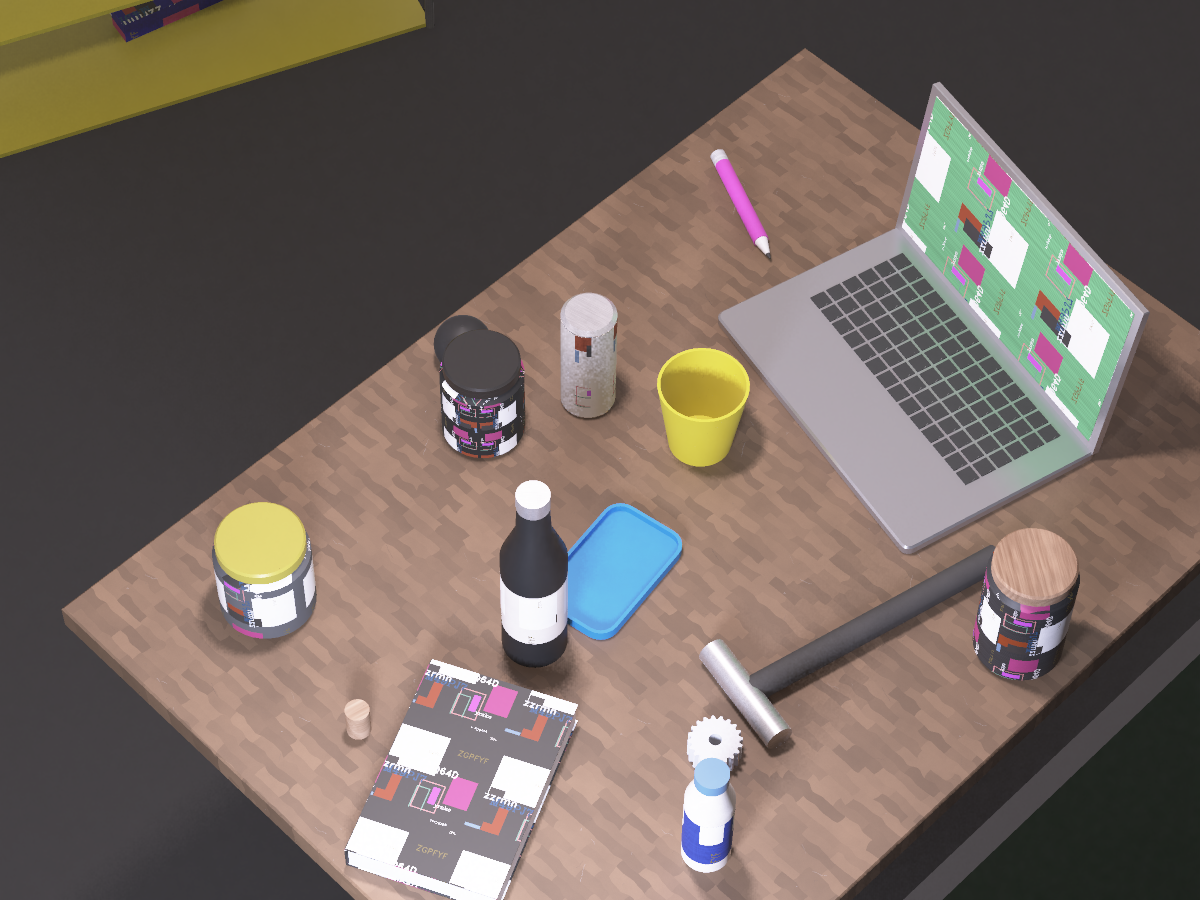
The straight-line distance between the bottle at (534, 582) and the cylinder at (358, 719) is 20 cm.
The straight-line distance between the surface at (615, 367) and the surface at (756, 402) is 15 cm.
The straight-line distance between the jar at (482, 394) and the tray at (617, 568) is 20 cm.
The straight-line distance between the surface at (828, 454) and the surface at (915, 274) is 24 cm.
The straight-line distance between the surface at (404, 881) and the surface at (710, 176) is 85 cm.
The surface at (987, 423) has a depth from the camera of 290 cm.
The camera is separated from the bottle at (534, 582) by 264 cm.
